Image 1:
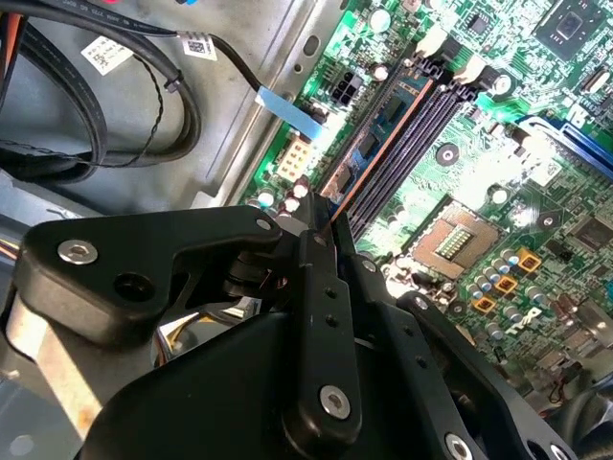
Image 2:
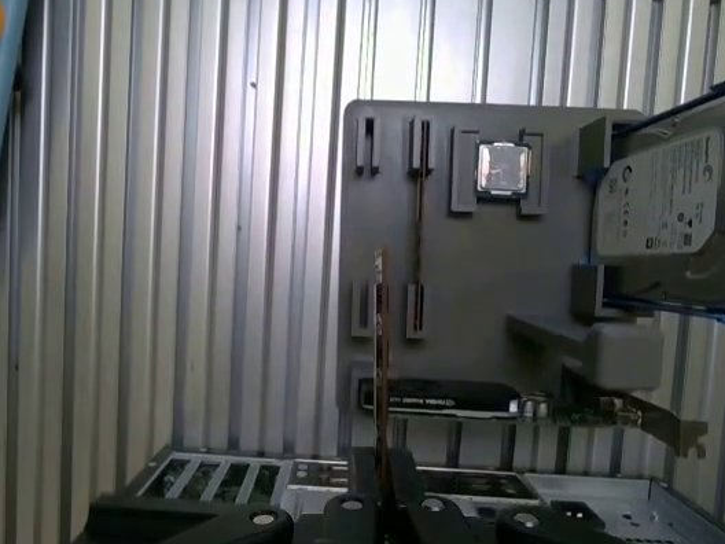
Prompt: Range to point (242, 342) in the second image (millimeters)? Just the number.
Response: 374

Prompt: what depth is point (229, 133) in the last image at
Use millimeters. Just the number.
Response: 371

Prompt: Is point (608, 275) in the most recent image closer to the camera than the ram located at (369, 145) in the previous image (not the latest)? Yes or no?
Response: no

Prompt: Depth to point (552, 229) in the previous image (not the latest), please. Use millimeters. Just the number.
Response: 216

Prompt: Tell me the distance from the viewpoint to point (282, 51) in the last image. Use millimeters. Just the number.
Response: 372

